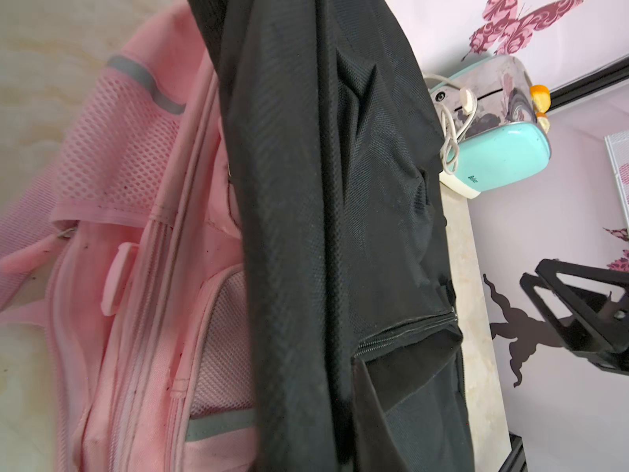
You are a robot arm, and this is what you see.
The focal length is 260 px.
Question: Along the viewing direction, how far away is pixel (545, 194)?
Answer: About 24.6 inches.

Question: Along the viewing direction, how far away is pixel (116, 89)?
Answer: About 5.2 inches.

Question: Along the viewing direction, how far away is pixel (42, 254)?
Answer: About 5.6 inches.

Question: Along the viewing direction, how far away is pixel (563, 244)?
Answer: About 23.2 inches.

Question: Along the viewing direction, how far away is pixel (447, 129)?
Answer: About 18.5 inches.

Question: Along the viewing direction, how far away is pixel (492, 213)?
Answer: About 27.4 inches.

